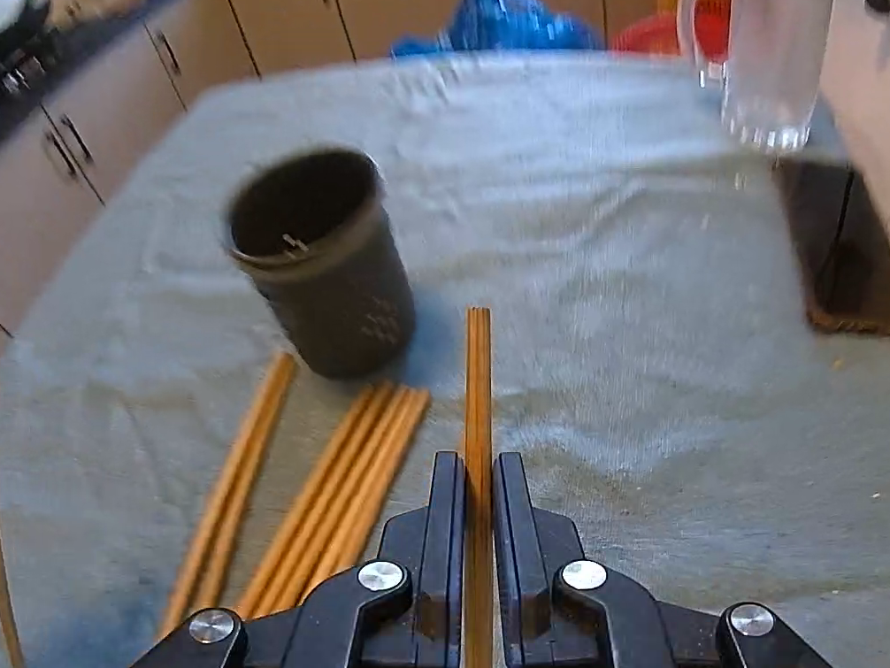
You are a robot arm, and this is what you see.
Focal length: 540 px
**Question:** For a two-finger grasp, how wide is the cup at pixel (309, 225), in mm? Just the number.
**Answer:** 69

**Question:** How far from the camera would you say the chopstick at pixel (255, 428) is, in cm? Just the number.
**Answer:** 28.4

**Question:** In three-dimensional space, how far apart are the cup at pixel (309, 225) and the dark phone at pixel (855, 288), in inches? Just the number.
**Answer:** 12.7

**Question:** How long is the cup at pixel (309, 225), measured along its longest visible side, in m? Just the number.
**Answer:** 0.123

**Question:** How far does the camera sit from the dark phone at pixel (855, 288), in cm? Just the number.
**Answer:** 27.2

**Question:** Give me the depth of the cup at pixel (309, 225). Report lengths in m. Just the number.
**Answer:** 0.278

